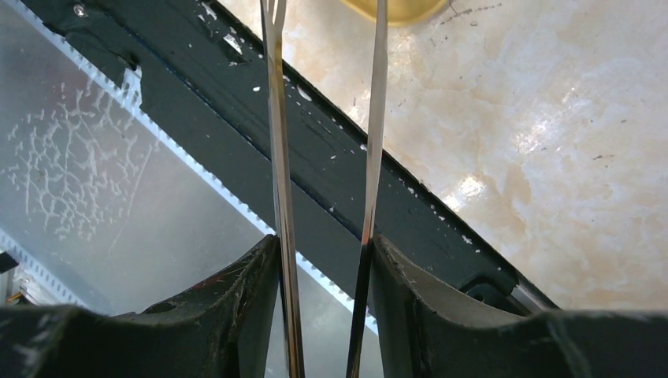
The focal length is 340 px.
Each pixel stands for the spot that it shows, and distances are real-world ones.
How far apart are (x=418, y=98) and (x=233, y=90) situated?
0.466 feet

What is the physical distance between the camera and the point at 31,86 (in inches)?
13.42

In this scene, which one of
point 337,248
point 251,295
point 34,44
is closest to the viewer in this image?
point 251,295

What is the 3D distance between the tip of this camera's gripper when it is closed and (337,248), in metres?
0.141

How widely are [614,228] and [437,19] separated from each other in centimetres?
17.0

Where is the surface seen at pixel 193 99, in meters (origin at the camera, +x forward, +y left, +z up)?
(0.278, 0.116, 0.075)

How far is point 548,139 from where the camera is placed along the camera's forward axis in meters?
0.204

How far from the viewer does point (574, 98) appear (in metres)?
0.191

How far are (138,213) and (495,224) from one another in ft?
1.133

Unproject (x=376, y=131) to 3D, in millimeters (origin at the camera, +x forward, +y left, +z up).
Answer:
(244, -30, 43)

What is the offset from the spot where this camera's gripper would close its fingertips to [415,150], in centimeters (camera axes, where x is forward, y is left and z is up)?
(8.6, -6.0, 4.9)

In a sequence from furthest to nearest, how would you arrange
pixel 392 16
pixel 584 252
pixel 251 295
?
pixel 584 252 > pixel 392 16 > pixel 251 295

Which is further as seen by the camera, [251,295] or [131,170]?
[131,170]

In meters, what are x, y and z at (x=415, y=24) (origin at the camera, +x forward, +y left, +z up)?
(0.205, -0.049, 0.101)

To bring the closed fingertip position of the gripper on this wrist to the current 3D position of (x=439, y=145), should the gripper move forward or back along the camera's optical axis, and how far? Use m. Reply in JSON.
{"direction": "forward", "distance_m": 0.079}

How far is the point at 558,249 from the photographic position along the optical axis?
8.95 inches

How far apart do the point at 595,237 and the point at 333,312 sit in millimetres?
215

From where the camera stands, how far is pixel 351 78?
0.232 metres

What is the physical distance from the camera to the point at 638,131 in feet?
0.611

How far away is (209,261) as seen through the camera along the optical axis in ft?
1.155

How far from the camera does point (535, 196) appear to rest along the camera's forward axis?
0.220 m

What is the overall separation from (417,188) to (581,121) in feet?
0.343

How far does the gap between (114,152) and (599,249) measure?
1.363 feet

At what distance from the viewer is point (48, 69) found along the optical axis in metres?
0.324

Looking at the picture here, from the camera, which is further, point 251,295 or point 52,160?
point 52,160

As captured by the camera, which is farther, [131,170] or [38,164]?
[38,164]

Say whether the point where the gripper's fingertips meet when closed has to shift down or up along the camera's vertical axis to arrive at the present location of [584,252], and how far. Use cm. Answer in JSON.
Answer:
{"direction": "down", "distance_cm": 2.0}
